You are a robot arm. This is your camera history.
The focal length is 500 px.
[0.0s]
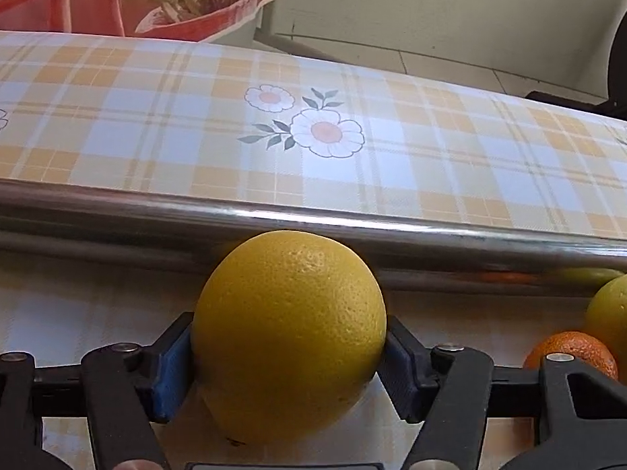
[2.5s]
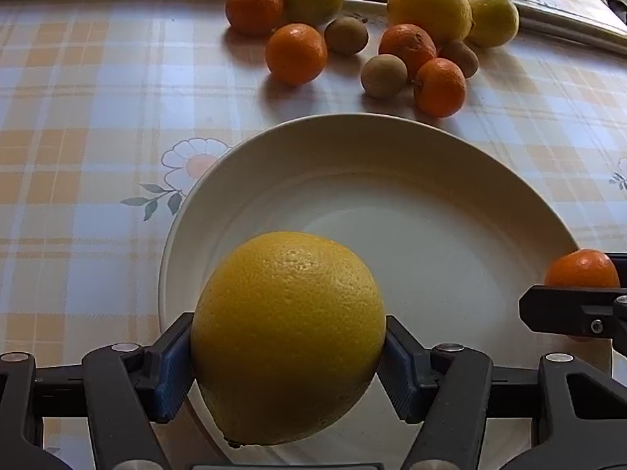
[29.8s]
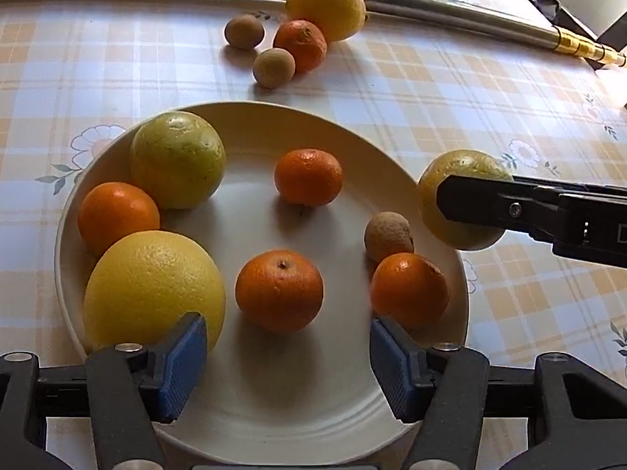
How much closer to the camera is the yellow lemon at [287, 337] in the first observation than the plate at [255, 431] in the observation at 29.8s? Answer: 8.1 centimeters
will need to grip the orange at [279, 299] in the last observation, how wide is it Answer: 3.8 centimeters
